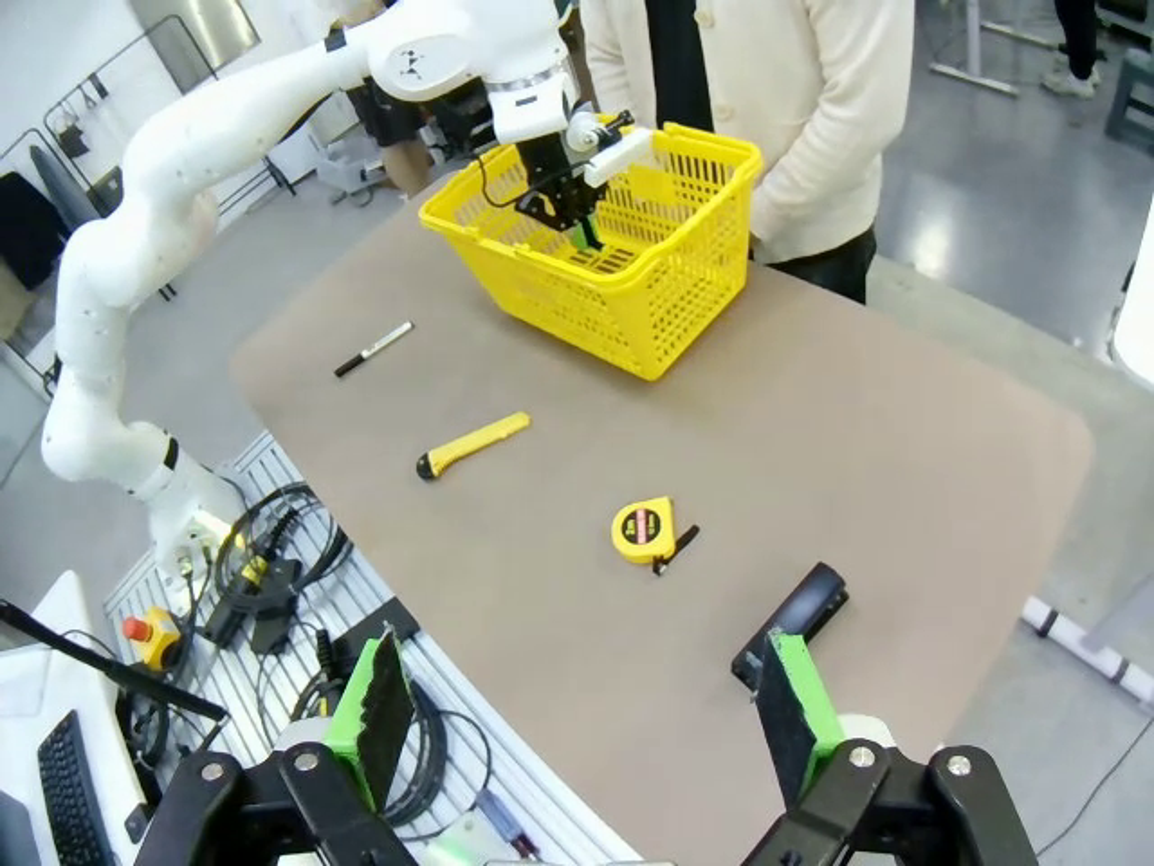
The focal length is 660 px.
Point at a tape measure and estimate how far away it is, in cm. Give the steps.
Pixel: (644, 527)
Edges: (625, 558), (674, 503)
Size in the image = √((674 − 625)² + (558 − 503)²) = 74 px
True size ≈ 7.0 cm
Depth = focal length × true size ÷ size in the image = 660 × 7.0 ÷ 74 = 62.4 cm
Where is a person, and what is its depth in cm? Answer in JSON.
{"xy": [794, 92], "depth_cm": 68.6}
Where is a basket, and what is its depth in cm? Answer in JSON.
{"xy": [631, 298], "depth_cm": 59.5}
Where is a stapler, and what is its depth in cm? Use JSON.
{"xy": [806, 601], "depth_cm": 49.1}
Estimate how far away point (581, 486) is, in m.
0.685
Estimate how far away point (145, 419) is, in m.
2.798
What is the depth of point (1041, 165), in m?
2.031
